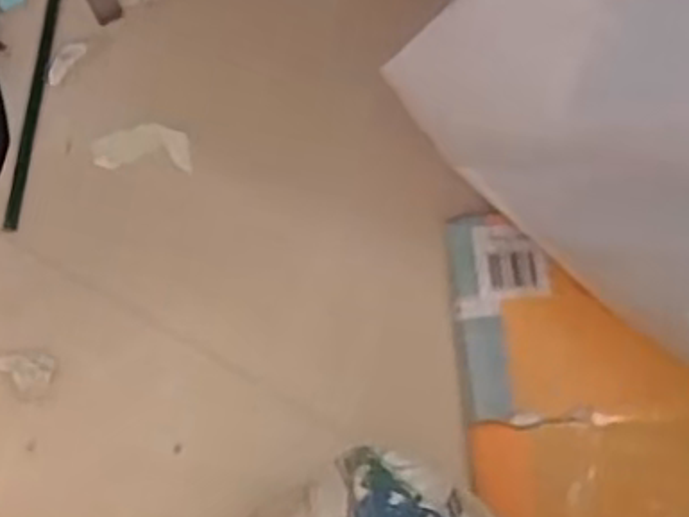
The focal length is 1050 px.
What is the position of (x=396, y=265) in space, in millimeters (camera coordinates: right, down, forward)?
(26, 4, 592)

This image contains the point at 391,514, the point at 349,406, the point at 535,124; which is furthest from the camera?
the point at 349,406

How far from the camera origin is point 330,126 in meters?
0.605

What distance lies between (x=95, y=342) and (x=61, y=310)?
25 mm

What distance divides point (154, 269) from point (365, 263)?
11.7cm

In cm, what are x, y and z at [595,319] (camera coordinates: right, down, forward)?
(13.2, 3.2, 60.9)

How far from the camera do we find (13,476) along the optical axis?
1.699 feet

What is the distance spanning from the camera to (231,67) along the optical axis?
1.972 ft

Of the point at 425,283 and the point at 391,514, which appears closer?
the point at 391,514

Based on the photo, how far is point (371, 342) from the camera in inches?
22.85

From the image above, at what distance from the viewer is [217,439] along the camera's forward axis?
548 millimetres

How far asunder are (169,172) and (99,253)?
61 mm

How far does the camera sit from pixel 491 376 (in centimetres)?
58.2

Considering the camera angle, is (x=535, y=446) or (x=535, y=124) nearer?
(x=535, y=124)

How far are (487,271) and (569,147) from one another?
0.126m

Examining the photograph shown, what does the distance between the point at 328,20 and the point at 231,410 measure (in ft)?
0.773

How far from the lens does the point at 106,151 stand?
0.571 m

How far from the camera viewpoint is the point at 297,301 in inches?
22.84

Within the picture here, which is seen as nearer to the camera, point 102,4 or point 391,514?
point 391,514

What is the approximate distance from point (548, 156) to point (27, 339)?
275mm

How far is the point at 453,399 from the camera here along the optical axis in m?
0.577

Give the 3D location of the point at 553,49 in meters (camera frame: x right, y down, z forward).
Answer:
(0.078, -0.081, 0.426)

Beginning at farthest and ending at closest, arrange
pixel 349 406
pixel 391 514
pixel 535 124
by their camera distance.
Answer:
pixel 349 406 > pixel 535 124 > pixel 391 514
